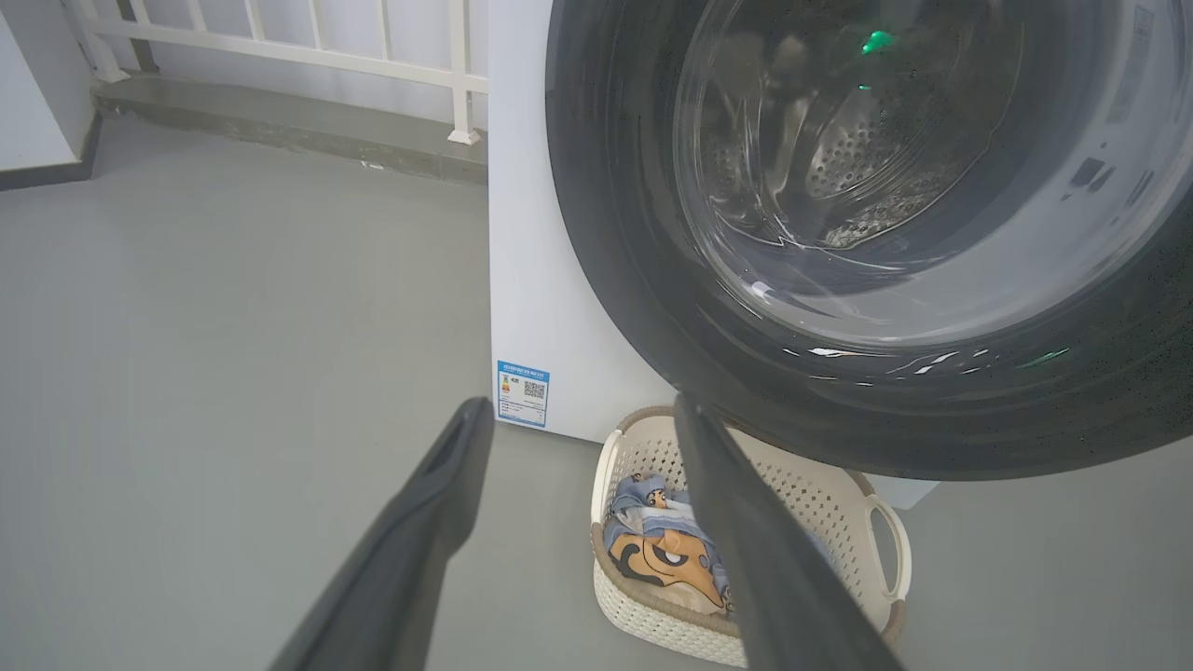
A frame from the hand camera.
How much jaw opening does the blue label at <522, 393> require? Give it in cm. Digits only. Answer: 6.5
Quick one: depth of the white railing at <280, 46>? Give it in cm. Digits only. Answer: 116.7
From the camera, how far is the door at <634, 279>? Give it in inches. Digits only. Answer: 16.8
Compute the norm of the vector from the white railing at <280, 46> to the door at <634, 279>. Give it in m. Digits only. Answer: 1.304
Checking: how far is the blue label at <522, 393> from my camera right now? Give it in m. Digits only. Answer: 0.590
